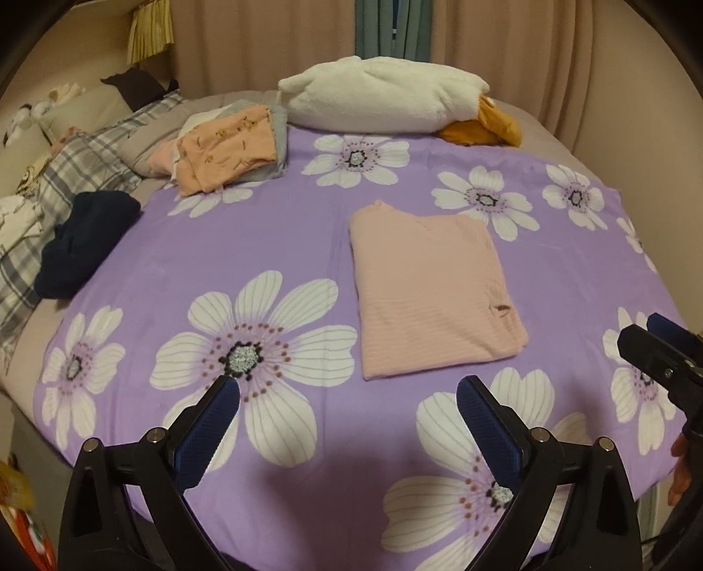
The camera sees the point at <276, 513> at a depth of 173 millimetres.
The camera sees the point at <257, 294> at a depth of 332 millimetres.
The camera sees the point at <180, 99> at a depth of 807 millimetres.
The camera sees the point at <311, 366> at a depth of 267 millimetres.
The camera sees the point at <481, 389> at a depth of 94 millimetres.
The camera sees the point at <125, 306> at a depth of 321 millimetres.
